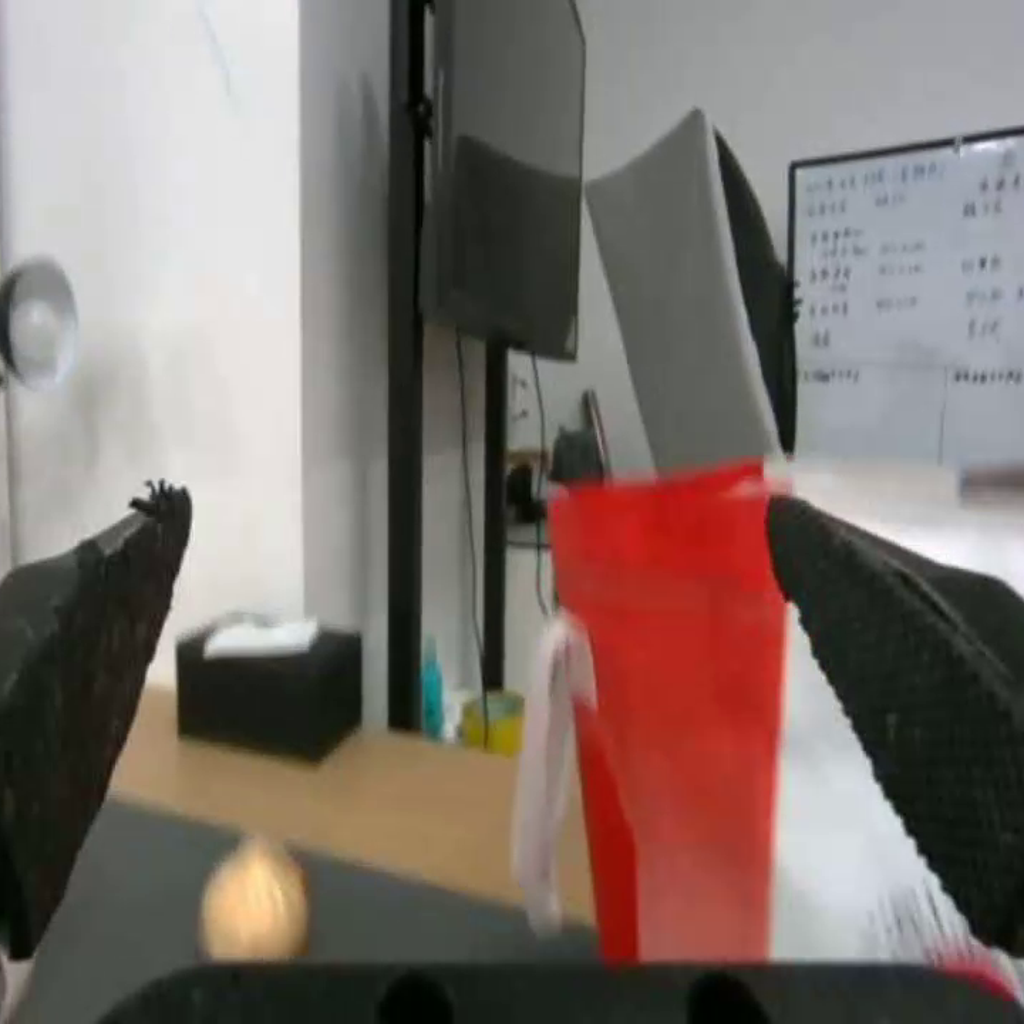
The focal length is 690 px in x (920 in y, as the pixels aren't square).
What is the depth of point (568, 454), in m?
2.571
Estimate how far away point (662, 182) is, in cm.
151.9
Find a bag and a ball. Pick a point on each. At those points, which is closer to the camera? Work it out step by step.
Bag: pixel (664, 697), depth ≈ 23.6 cm
Ball: pixel (256, 898), depth ≈ 48.9 cm
Comparison: 23.6 < 48.9
Closer to the camera: bag
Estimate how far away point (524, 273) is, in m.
1.203
